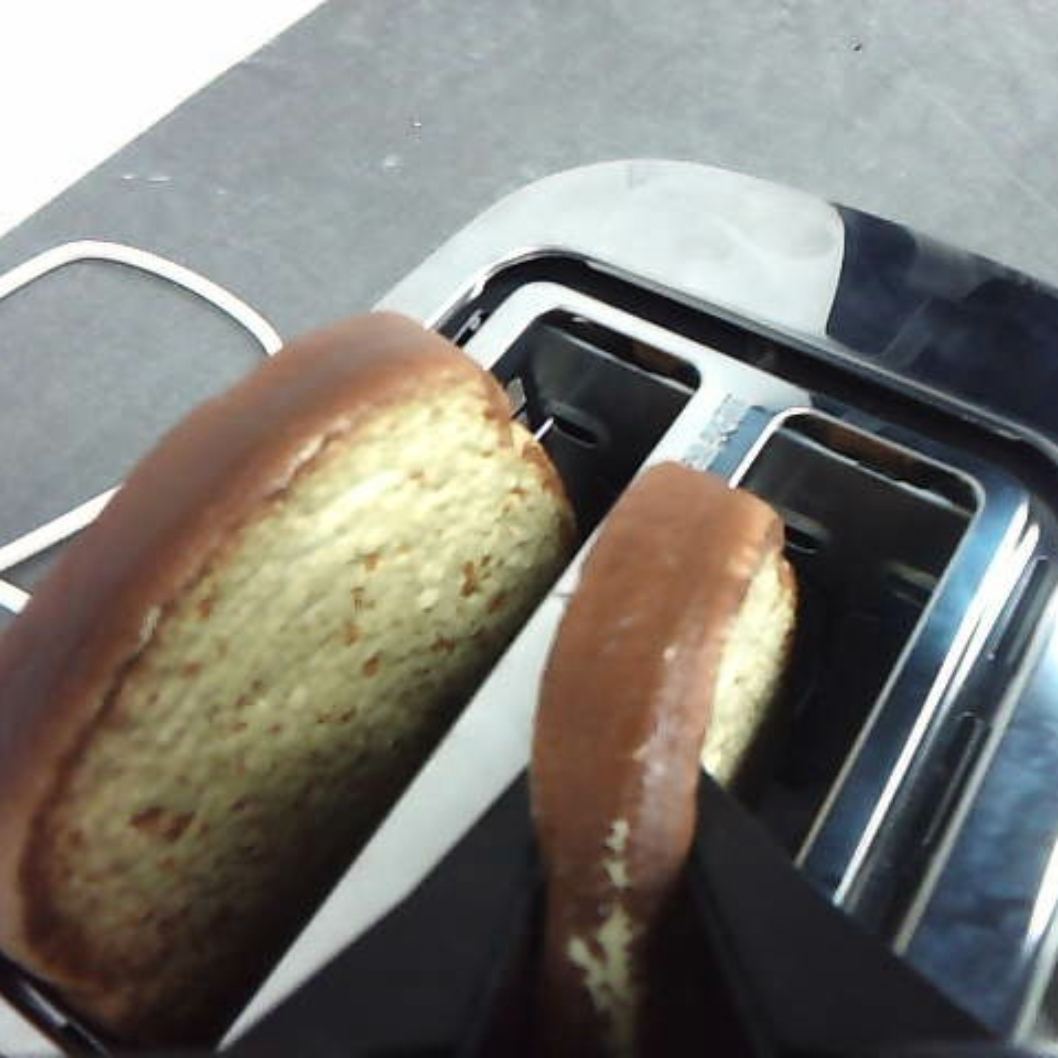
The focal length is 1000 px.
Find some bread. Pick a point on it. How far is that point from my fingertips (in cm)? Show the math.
Where the fingertips would meet: at (622, 770), depth: about 12.3 cm
Bread: at (241, 660), depth: about 13.0 cm
Ahead = object depth - fingertip depth = 13.0 - 12.3 = 0.7 cm
Right of the fingertips: about -4.9 cm
Down from the fingertips: about -1.3 cm
Distance = sqrt(ahead^2 + right^2 + down^2) = sqrt(0.7^2 + (-4.9)^2 + (-1.3)^2) = 5.1 cm
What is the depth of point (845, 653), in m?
0.184
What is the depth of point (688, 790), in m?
0.088
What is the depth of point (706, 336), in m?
0.191
